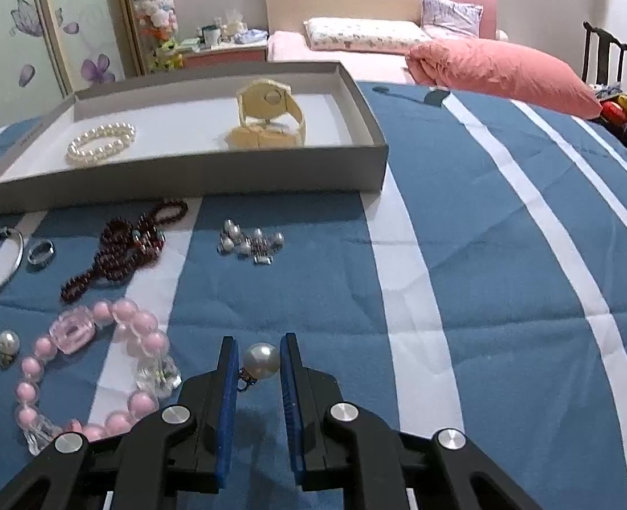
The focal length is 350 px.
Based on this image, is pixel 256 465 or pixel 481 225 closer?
pixel 256 465

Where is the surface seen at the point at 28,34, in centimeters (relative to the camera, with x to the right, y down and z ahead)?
(-110.1, -92.0, 85.2)

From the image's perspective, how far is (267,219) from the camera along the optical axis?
0.684 ft

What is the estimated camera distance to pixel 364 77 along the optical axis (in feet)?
4.18

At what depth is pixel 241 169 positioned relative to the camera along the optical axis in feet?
0.69

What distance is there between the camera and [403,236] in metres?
0.20

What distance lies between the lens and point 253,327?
0.515ft

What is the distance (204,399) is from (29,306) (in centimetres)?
15.2

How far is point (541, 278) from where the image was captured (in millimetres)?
181

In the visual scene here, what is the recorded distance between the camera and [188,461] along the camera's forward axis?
63 millimetres

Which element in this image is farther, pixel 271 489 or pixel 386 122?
pixel 386 122

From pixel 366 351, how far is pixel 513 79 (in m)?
1.20

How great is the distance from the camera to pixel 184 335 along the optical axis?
0.497ft

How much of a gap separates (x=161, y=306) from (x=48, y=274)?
88 mm

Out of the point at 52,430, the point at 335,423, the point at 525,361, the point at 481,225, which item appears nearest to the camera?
the point at 335,423

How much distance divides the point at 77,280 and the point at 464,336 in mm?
208

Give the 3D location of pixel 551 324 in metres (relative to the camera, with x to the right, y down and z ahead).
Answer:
(0.133, 0.037, 0.159)

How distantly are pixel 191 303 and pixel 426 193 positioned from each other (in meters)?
0.17

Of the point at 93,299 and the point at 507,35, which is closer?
the point at 93,299

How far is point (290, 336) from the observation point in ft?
0.39

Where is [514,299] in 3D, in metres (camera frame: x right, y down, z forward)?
(0.113, 0.023, 0.171)

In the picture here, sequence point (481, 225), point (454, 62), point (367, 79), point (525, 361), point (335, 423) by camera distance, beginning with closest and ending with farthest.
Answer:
point (335, 423) → point (525, 361) → point (481, 225) → point (454, 62) → point (367, 79)

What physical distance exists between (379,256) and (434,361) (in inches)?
2.62
